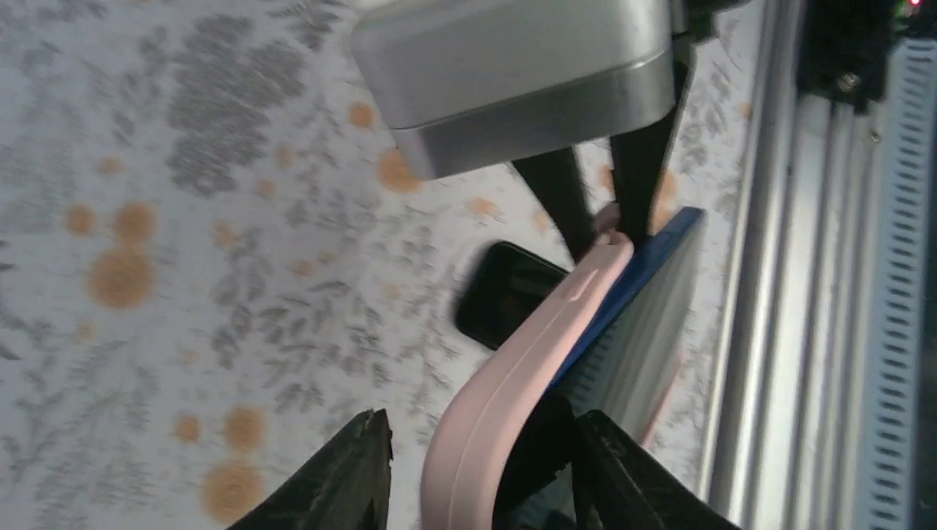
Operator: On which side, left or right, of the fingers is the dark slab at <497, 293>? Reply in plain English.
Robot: Right, judging by the image.
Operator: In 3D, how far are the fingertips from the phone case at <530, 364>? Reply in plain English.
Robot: approx 0.018 metres
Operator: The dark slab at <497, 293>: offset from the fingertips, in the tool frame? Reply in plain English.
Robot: It's 0.015 metres right, 0.095 metres down and 0.236 metres forward.
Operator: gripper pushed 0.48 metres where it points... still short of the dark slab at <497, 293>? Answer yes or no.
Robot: No
